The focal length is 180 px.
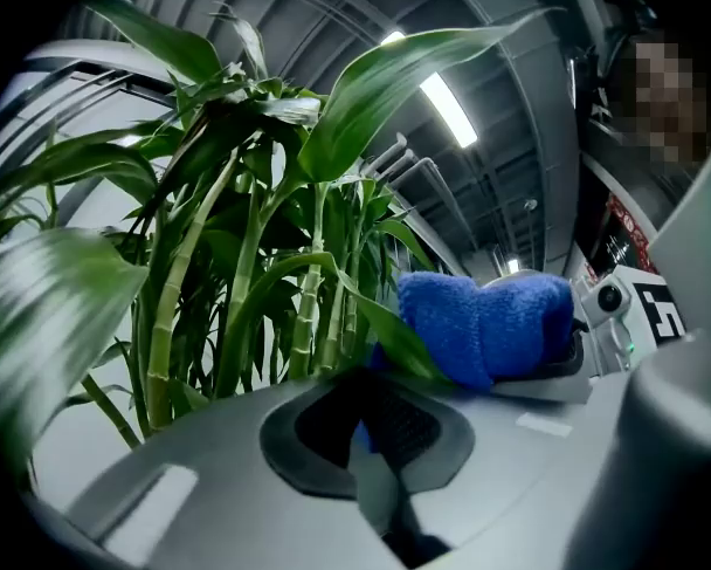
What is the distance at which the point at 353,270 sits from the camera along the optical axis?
258mm

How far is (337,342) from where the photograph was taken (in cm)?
21.0

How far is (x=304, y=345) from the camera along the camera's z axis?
136 millimetres

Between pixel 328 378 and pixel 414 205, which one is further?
pixel 414 205

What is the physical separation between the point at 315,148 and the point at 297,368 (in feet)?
0.663

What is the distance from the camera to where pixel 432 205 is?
2224 millimetres

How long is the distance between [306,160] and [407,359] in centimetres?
20.5

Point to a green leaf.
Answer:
[394,331]

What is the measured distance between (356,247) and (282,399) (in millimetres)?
236

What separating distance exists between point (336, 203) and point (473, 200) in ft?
8.489

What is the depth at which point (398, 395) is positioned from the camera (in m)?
0.074

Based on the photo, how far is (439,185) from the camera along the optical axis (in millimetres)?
1658

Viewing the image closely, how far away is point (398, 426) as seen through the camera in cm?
7.4

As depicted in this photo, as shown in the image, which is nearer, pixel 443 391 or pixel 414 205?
pixel 443 391

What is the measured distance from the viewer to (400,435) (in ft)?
0.236

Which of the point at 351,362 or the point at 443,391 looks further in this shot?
the point at 351,362

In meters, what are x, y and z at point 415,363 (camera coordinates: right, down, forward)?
(0.033, 0.043, 0.089)

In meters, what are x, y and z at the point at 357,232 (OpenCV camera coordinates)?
(0.003, -0.087, 0.284)
